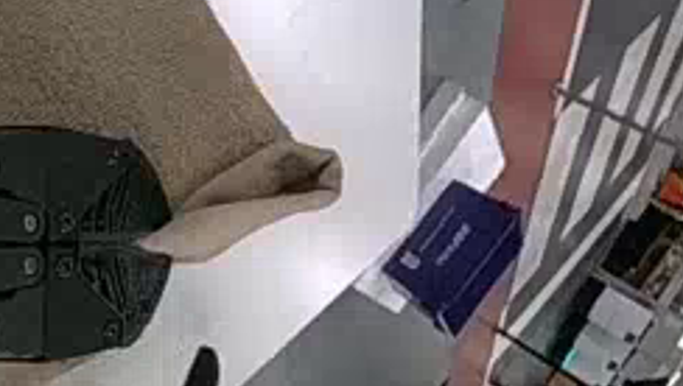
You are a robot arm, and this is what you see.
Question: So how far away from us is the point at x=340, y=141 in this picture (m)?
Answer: About 0.68 meters from the camera.

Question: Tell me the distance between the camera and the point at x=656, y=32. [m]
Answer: Estimated at 4.61 meters.

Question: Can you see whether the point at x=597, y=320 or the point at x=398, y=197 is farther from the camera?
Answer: I think the point at x=597, y=320.

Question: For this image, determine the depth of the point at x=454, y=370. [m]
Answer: It's about 5.35 meters away.

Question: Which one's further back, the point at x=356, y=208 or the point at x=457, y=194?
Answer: the point at x=457, y=194

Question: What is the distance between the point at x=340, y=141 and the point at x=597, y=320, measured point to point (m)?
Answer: ~8.88 meters

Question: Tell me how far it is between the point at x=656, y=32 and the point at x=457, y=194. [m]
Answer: The distance is about 3.13 meters.

